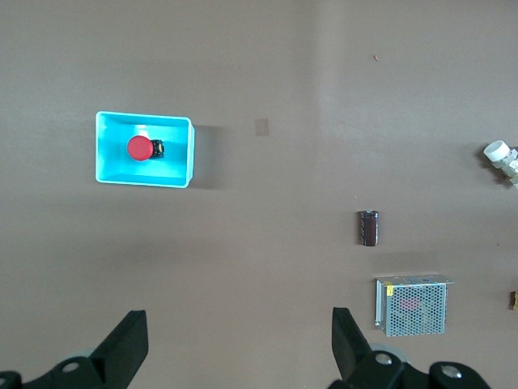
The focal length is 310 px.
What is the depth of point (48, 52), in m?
0.524
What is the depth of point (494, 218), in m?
0.585
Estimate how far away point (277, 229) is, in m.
0.575
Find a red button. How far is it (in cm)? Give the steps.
Location: (139, 145)
Endpoints: (131, 139), (149, 157)
Apparent span = sqrt((149 - 131)^2 + (157 - 139)^2) = 25 px
Real span: about 3.8 cm
Depth = focal length * real span / apparent span = 310 * 3.8 / 25 = 47.1 cm
